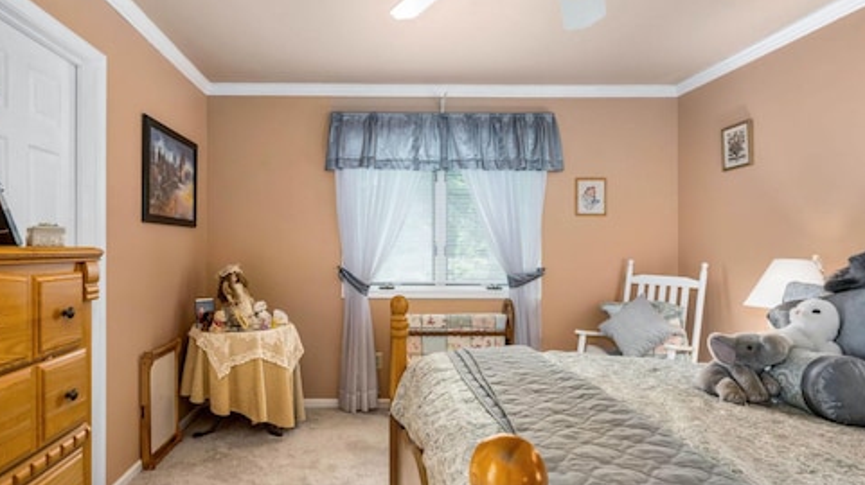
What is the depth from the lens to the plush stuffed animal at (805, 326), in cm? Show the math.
Opposite edges: (776, 329), (839, 329)
True size across the view ≈ 22.5 cm
Size in pixels = 839 − 776 = 63 px
Focal length ≈ 500 px
Distance from the camera = focal length × true size ÷ size in pixels = 500 × 22.5 ÷ 63 = 178.6 cm
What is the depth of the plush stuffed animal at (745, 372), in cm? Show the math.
Opposite edges: (707, 347), (790, 347)
True size across the view ≈ 28.0 cm
Size in pixels = 790 − 707 = 83 px
Distance from the camera = focal length × true size ÷ size in pixels = 500 × 28.0 ÷ 83 = 168.7 cm
